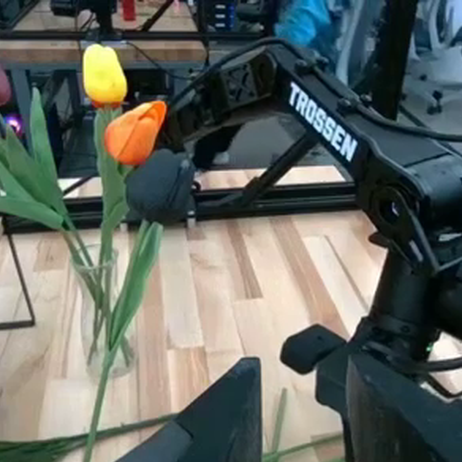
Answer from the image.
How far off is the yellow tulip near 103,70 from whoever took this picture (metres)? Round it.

0.42

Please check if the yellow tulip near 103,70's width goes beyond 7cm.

Nope

